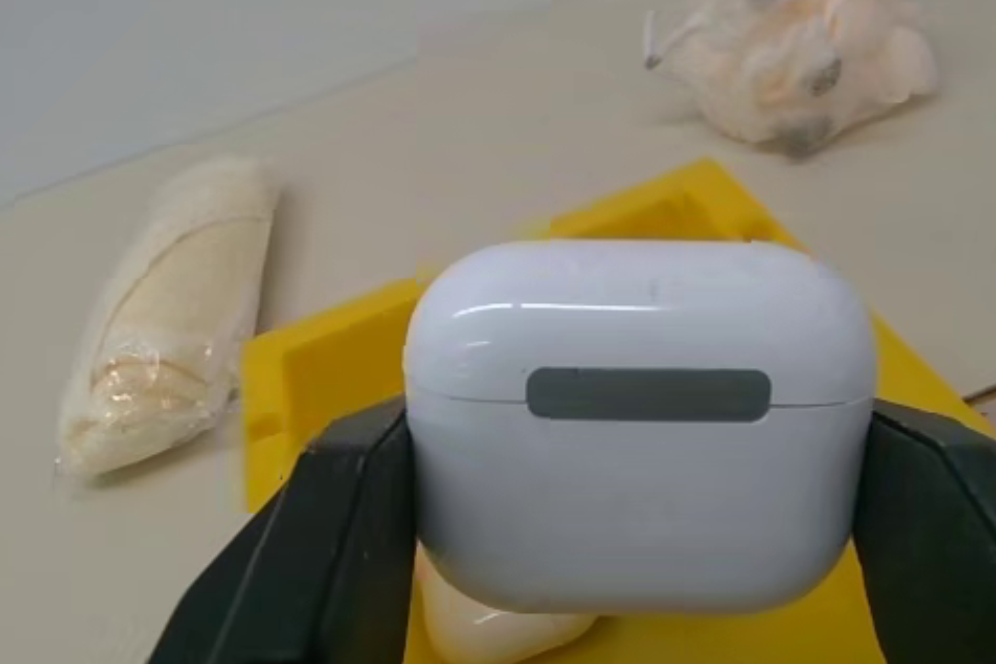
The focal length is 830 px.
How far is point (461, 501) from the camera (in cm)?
8.9
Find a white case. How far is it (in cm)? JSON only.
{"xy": [635, 426], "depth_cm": 8.5}
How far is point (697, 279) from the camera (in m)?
0.09
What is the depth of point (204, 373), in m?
0.28
